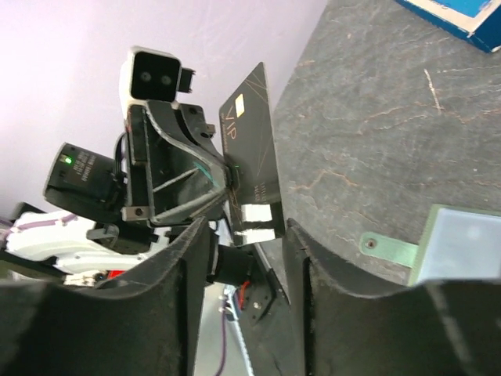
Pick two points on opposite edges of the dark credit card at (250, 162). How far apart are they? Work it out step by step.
True size ≈ 8.5 cm
Edge pixels: (241, 85), (260, 240)
Size in the image = √((260 - 241)² + (240 - 85)²) = 156 px
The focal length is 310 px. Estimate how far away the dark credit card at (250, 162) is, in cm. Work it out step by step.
Depth = focal length × true size / size in the image = 310 × 8.5 / 156 = 16.9 cm
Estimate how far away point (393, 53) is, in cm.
39.5
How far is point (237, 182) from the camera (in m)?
0.172
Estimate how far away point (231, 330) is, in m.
0.526
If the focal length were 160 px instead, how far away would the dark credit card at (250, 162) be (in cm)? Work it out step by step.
Depth = focal length × true size / size in the image = 160 × 8.5 / 156 = 8.7 cm
